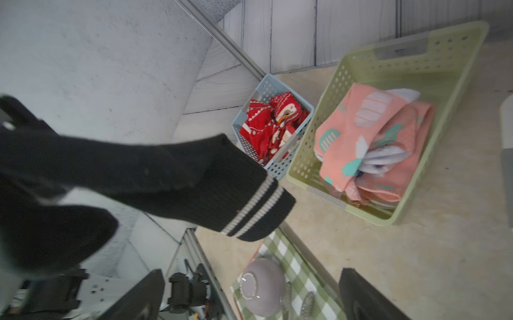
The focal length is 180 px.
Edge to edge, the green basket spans 22.1 centimeters.
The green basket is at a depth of 32.0 centimeters.
